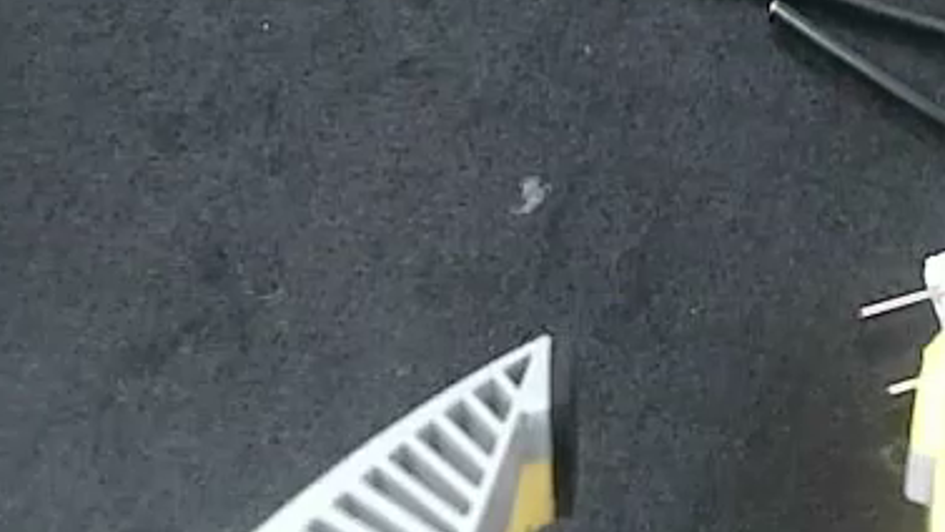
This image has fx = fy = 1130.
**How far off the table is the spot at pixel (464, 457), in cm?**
7.4 cm

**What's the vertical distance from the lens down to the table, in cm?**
18.5 cm

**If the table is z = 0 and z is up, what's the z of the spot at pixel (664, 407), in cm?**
0.0 cm

